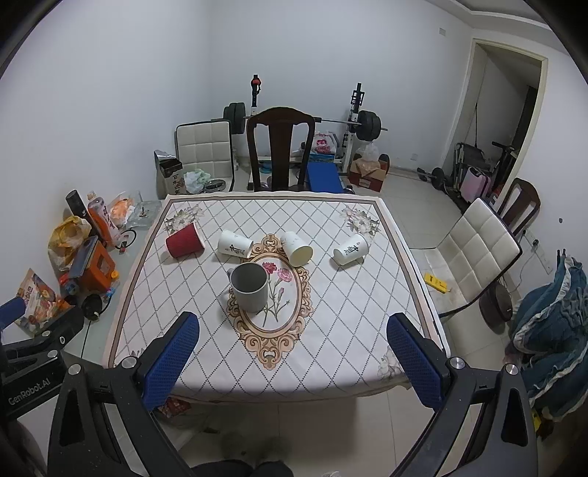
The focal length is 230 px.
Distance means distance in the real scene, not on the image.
Say how far the spot at [287, 390] is from the spot at [365, 66]. Answer in a sentence.
=> The real-world distance between the spot at [287, 390] and the spot at [365, 66] is approximately 268.6 cm.
Estimate the camera's range to the spot at [368, 105]. Answer in a sentence.
=> Looking through the camera, the spot at [368, 105] is about 206.5 cm away.
How far does the spot at [361, 318] sit from the spot at [449, 87]? Answer in a sentence.
=> The Euclidean distance from the spot at [449, 87] to the spot at [361, 318] measures 306.8 cm.
